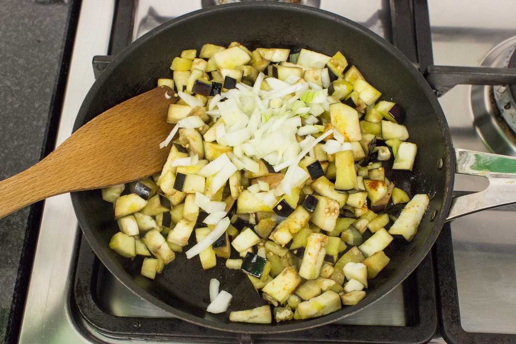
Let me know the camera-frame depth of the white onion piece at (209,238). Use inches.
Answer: 16.7 inches
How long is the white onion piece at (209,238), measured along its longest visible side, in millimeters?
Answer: 44 millimeters
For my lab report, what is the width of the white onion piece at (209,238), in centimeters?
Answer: 0.7 centimeters
